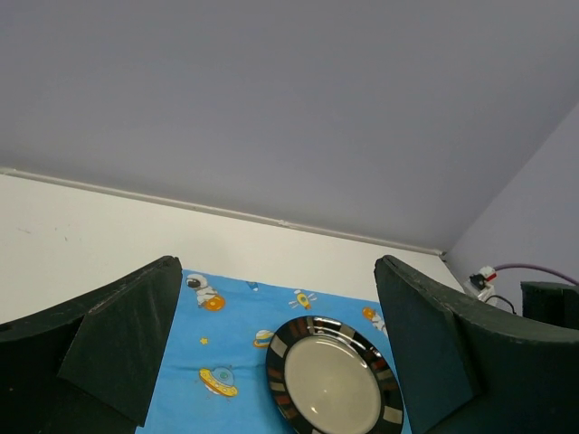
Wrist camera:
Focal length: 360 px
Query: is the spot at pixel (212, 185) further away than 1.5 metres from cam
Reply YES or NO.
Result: NO
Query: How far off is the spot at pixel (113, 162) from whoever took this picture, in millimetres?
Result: 664 millimetres
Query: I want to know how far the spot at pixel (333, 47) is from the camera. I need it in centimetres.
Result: 61.2 centimetres
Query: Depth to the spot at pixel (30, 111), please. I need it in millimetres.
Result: 575 millimetres
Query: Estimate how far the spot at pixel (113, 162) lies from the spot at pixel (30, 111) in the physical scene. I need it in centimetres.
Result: 14.6 centimetres
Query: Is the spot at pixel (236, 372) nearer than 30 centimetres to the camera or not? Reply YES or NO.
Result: NO
